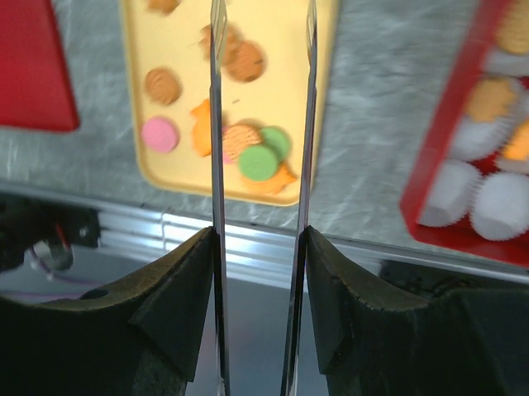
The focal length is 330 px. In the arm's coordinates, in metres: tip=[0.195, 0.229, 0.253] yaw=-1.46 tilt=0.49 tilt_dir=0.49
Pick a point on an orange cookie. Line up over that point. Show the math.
Orange cookie: pixel (273, 186)
Going straight down, the gripper lands at: (310, 124)
Error right in the image ≈ -0.039 m
Error up in the image ≈ -0.070 m
Image right, in the arm's axes = (cos(yaw), sin(yaw)) = (cos(-1.46), sin(-1.46)) = (0.111, -0.994)
Image up, in the arm's axes = (-sin(yaw), cos(yaw)) = (0.994, 0.111)
Move = error right * image right + error up * image up = -0.039 * (0.111, -0.994) + (-0.070) * (0.994, 0.111) = (-0.074, 0.031) m
New position = tip + move = (0.195, 0.229) + (-0.074, 0.031) = (0.121, 0.260) m
Length of the move = sqrt((-0.074)^2 + 0.031^2) = 0.080 m
Lined up to begin with (within 0.02 m)? 0.080 >= 0.02, so no
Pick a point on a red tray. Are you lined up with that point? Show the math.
Red tray: pixel (458, 237)
Going straight down, the gripper lands at: (310, 124)
Error right in the image ≈ 0.172 m
Error up in the image ≈ -0.113 m
Image right, in the arm's axes = (cos(yaw), sin(yaw)) = (cos(-1.46), sin(-1.46)) = (0.111, -0.994)
Image up, in the arm's axes = (-sin(yaw), cos(yaw)) = (0.994, 0.111)
Move = error right * image right + error up * image up = 0.172 * (0.111, -0.994) + (-0.113) * (0.994, 0.111) = (-0.093, -0.184) m
New position = tip + move = (0.195, 0.229) + (-0.093, -0.184) = (0.102, 0.045) m
Length of the move = sqrt((-0.093)^2 + (-0.184)^2) = 0.206 m
Lined up (within 0.02 m)? 0.206 >= 0.02, so no
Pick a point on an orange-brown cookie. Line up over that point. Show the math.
Orange-brown cookie: pixel (162, 86)
Going straight down, the gripper lands at: (310, 124)
Error right in the image ≈ -0.166 m
Error up in the image ≈ 0.042 m
Image right, in the arm's axes = (cos(yaw), sin(yaw)) = (cos(-1.46), sin(-1.46)) = (0.111, -0.994)
Image up, in the arm's axes = (-sin(yaw), cos(yaw)) = (0.994, 0.111)
Move = error right * image right + error up * image up = -0.166 * (0.111, -0.994) + 0.042 * (0.994, 0.111) = (0.023, 0.170) m
New position = tip + move = (0.195, 0.229) + (0.023, 0.170) = (0.218, 0.399) m
Length of the move = sqrt(0.023^2 + 0.170^2) = 0.172 m
Lined up to begin with (within 0.02 m)? 0.172 >= 0.02, so no
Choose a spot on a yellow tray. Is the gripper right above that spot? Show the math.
Yellow tray: pixel (160, 40)
Going straight down, the gripper lands at: (310, 124)
Error right in the image ≈ -0.166 m
Error up in the image ≈ 0.089 m
Image right, in the arm's axes = (cos(yaw), sin(yaw)) = (cos(-1.46), sin(-1.46)) = (0.111, -0.994)
Image up, in the arm's axes = (-sin(yaw), cos(yaw)) = (0.994, 0.111)
Move = error right * image right + error up * image up = -0.166 * (0.111, -0.994) + 0.089 * (0.994, 0.111) = (0.070, 0.175) m
New position = tip + move = (0.195, 0.229) + (0.070, 0.175) = (0.265, 0.404) m
Length of the move = sqrt(0.070^2 + 0.175^2) = 0.188 m
Lined up (within 0.02 m)? 0.188 >= 0.02, so no
